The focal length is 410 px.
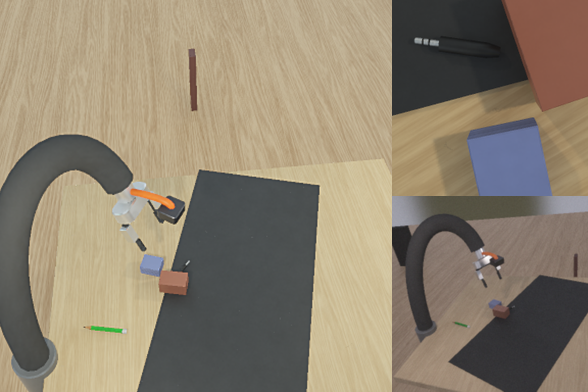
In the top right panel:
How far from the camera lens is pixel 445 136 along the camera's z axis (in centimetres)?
23.4

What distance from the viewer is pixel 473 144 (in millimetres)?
206

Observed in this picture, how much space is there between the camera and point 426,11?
224 mm

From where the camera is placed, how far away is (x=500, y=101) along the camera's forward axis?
0.231m

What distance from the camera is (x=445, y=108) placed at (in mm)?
232

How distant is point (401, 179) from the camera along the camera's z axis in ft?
0.779

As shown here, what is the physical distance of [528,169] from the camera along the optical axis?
207 mm

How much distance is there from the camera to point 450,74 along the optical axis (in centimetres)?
22.8
